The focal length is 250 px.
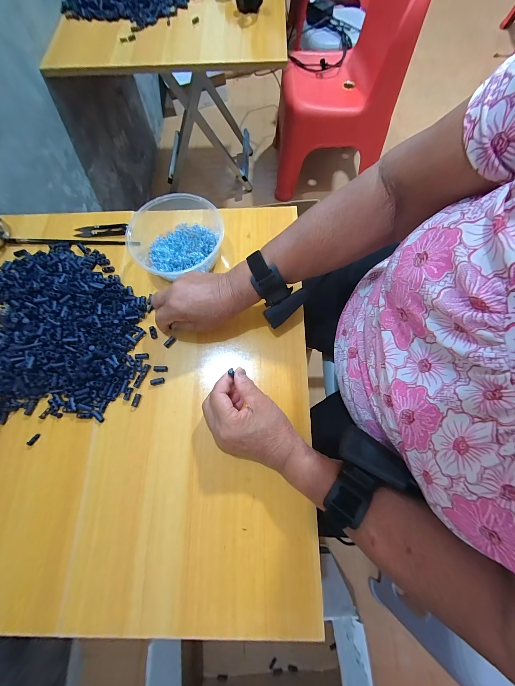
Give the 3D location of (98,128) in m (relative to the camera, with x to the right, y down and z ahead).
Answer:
(-0.501, -0.674, 0.793)

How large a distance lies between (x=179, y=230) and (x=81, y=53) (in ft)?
1.91

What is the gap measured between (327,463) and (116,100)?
4.319 feet

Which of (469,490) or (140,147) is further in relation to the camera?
(140,147)

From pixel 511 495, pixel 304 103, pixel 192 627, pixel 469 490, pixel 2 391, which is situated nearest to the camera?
pixel 511 495

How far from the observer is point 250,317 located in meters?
0.37

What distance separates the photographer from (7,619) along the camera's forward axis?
0.28 meters

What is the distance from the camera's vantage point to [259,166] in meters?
1.16

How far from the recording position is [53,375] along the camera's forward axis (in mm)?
356

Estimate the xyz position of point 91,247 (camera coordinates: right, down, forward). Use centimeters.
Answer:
(-28.7, -16.5, 43.3)

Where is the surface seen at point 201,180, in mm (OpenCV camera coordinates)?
(-258, -752, 1157)

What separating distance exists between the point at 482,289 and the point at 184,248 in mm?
388

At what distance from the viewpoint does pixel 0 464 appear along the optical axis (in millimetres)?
340

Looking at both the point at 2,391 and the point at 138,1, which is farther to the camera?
the point at 138,1

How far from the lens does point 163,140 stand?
123.0 centimetres

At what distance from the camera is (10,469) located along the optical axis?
1.112 ft

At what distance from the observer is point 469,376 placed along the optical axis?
0.18 meters

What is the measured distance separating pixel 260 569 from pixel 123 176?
3.884 ft

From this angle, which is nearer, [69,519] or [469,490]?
[469,490]

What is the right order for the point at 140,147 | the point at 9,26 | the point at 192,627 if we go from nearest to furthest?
the point at 192,627, the point at 9,26, the point at 140,147

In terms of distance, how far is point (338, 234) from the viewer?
27.3cm

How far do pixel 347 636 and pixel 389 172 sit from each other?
0.78 meters

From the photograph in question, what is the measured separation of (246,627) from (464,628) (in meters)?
0.21
